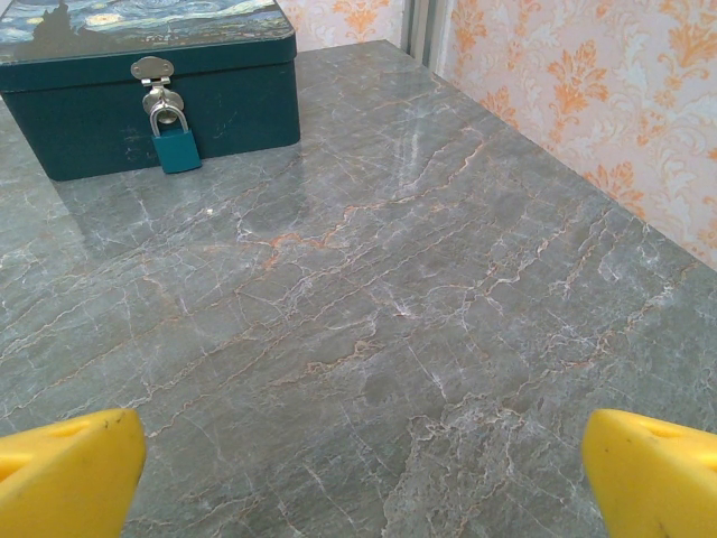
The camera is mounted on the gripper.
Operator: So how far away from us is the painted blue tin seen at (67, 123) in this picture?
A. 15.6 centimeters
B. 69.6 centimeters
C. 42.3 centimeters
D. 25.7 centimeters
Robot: D. 25.7 centimeters
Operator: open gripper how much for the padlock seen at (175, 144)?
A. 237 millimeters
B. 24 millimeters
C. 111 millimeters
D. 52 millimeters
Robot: B. 24 millimeters
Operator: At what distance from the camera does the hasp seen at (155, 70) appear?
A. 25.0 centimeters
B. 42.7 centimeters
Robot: A. 25.0 centimeters
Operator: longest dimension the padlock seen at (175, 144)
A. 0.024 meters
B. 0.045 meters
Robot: B. 0.045 meters
